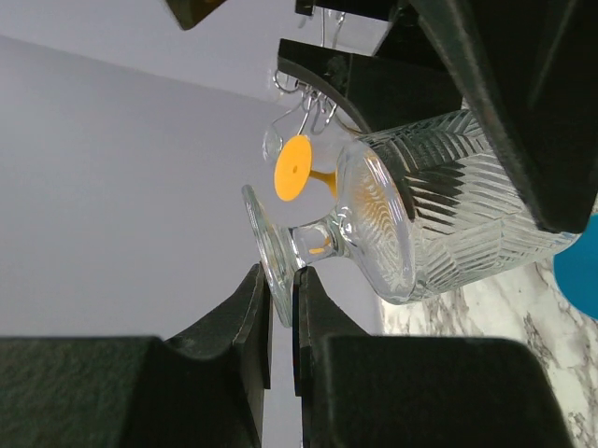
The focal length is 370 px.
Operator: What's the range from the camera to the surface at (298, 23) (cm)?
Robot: Maybe 72.2 cm.
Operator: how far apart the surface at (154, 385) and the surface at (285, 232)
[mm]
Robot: The distance is about 98 mm.
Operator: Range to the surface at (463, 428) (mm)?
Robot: About 29 mm from the camera.
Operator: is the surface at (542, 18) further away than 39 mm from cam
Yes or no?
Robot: Yes
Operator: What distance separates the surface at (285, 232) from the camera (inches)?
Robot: I'd say 5.3 in.
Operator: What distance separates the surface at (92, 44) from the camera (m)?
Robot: Close to 0.750 m.
